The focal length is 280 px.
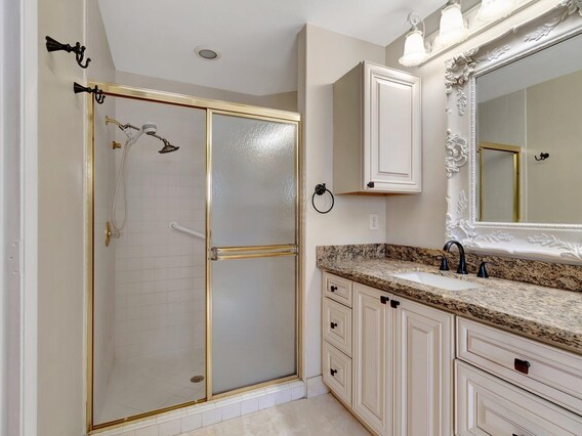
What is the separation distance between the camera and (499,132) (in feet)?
4.69

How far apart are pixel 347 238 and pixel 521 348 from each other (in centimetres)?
123

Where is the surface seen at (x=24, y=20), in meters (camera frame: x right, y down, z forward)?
(-0.60, -0.44, 0.65)

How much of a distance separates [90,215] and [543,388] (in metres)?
1.94

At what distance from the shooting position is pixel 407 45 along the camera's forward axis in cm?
173

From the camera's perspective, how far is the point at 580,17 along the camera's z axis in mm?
1139

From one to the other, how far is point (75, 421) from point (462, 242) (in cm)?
206

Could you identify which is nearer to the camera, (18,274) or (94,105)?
(18,274)

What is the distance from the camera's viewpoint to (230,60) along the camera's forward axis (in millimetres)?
2332

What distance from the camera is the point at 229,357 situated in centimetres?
179

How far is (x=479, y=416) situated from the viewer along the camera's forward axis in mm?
957

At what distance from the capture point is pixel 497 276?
1.42 meters

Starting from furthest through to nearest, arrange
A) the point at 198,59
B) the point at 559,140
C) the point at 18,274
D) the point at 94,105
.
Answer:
1. the point at 198,59
2. the point at 94,105
3. the point at 559,140
4. the point at 18,274

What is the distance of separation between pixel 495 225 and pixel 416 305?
2.20ft

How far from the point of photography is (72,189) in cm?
117

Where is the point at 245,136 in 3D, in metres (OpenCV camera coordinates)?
(-0.29, -0.52, 1.81)

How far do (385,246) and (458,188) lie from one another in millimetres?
675

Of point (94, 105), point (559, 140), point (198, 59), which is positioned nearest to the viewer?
point (559, 140)

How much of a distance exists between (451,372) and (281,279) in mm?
1106

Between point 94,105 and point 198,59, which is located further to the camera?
point 198,59

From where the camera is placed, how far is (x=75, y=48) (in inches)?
38.5

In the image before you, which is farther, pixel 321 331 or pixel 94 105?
pixel 321 331

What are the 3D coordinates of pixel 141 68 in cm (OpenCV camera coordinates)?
(-125, -126, 241)
